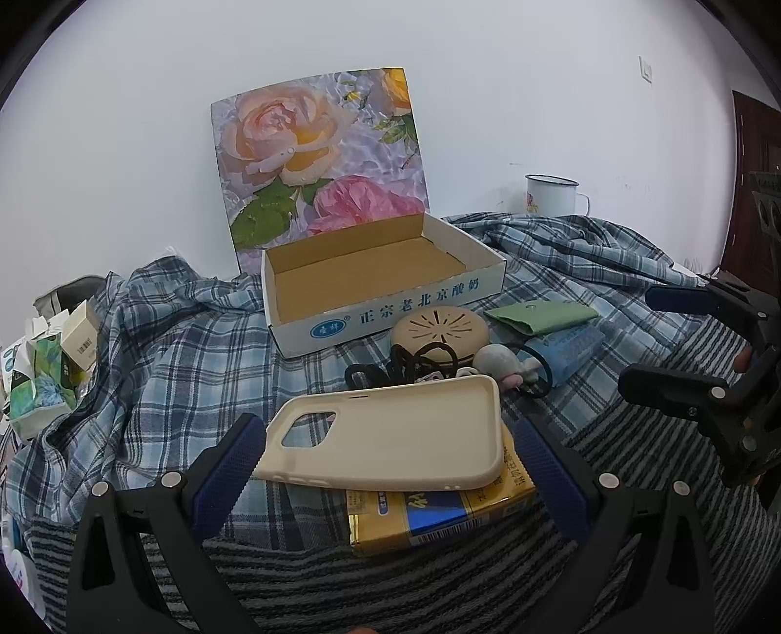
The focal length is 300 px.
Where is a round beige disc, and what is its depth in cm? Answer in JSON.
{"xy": [462, 328], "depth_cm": 23.9}
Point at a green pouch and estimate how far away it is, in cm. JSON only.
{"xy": [535, 318], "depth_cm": 21.8}
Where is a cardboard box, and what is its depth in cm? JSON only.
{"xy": [335, 287], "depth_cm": 33.9}
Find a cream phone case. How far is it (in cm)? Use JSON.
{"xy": [432, 434], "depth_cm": 14.2}
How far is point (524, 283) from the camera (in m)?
0.325
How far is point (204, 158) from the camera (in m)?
0.336
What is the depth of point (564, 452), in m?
0.076
